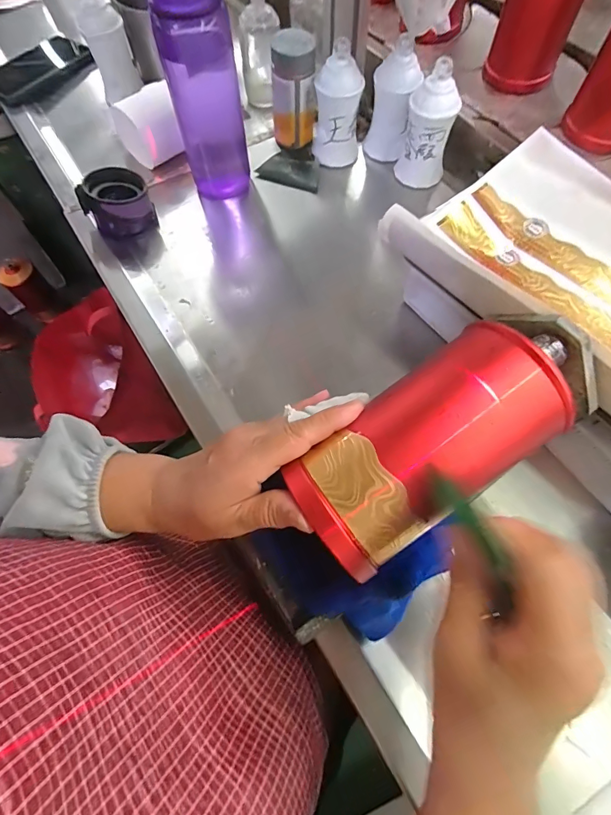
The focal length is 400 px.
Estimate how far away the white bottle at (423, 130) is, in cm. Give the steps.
Endpoints: (448, 57), (411, 188)
True size ≈ 15.8 cm
Size in pixels = √((448 - 411)² + (188 - 57)²) = 136 px
Distance = focal length × true size / size in pixels = 400 × 15.8 / 136 = 46.5 cm
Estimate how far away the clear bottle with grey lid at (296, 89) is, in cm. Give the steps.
Endpoints: (292, 28), (294, 150)
True size ≈ 15.0 cm
Size in pixels = √((294 - 292)² + (150 - 28)²) = 122 px
Distance = focal length × true size / size in pixels = 400 × 15.0 / 122 = 49.2 cm
